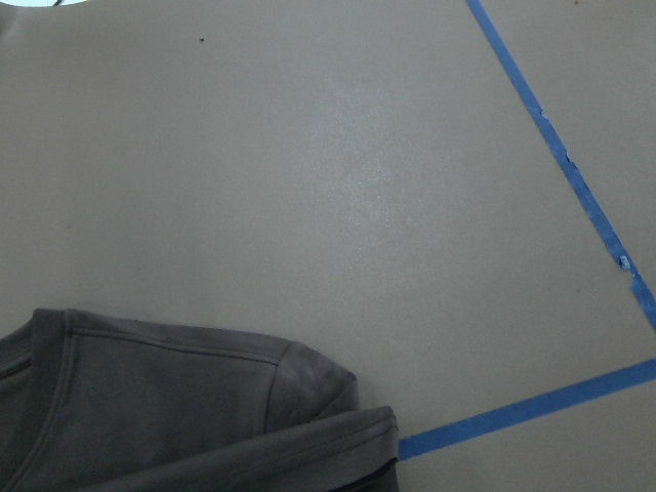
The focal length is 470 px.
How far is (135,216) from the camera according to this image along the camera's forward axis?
31.4cm

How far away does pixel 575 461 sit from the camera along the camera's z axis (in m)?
0.242

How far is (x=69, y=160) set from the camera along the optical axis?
1.098ft

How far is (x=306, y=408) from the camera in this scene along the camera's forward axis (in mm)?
258

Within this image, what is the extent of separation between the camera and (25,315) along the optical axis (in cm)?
29.0

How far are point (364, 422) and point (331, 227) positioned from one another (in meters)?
0.119

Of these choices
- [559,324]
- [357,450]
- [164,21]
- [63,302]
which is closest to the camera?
[357,450]

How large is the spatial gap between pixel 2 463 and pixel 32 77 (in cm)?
28.0

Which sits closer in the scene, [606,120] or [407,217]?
[407,217]

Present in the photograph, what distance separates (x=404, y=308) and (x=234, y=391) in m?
0.108

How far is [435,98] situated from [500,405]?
0.691ft

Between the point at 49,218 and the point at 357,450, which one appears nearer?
the point at 357,450

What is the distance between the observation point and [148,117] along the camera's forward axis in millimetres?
347

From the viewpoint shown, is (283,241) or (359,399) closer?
(359,399)

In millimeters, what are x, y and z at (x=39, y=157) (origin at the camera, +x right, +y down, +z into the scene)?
(-207, -62, 337)

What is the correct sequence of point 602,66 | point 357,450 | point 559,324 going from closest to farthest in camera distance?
1. point 357,450
2. point 559,324
3. point 602,66

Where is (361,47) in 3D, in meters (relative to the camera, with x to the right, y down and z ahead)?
(0.025, -0.152, 0.365)

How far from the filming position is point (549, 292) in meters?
0.279

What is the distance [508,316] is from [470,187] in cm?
8.8

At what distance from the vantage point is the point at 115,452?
0.254m

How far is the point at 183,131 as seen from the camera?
1.115 ft

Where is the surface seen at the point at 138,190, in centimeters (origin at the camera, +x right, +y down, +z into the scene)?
(-12.9, -3.7, 32.2)

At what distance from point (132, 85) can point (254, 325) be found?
215mm
